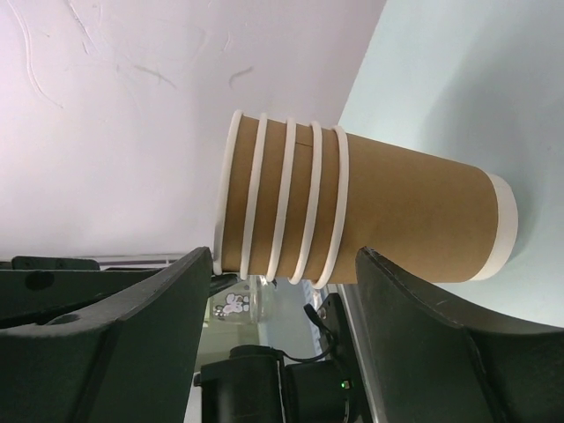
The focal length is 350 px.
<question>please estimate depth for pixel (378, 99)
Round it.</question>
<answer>32 centimeters.</answer>
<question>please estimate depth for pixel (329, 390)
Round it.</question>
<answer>34 centimeters.</answer>
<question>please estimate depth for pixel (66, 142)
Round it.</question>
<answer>44 centimeters.</answer>
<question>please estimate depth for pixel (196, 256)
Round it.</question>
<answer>13 centimeters.</answer>
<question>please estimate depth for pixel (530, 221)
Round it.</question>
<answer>17 centimeters.</answer>
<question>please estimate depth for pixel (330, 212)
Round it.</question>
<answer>15 centimeters.</answer>
